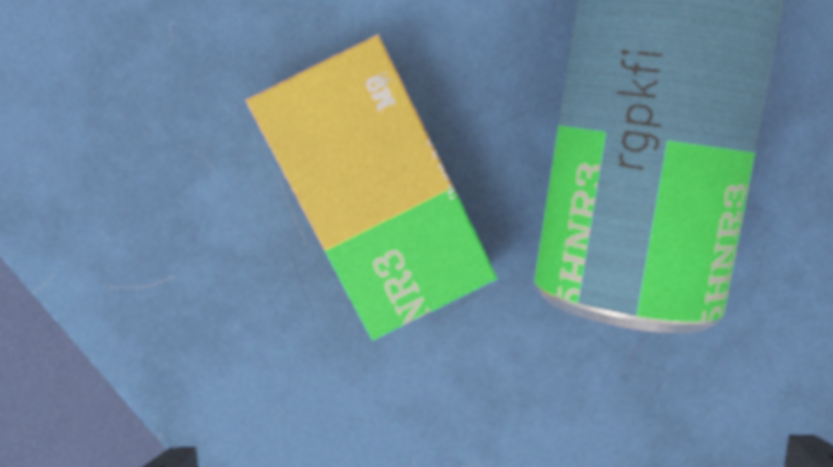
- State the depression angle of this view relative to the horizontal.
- 81°
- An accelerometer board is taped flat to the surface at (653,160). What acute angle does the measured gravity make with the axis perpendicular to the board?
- 17°
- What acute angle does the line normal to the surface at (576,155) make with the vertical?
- 64°
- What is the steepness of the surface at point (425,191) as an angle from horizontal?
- 0°
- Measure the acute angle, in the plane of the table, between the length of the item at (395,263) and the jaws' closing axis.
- 65°
